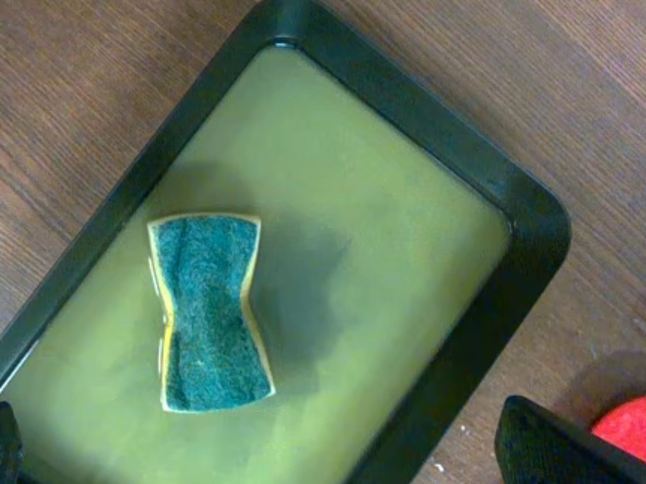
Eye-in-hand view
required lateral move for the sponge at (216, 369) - Left.
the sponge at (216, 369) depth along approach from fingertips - 4 inches.
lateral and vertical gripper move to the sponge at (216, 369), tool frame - Left 1 inch, then down 3 inches.
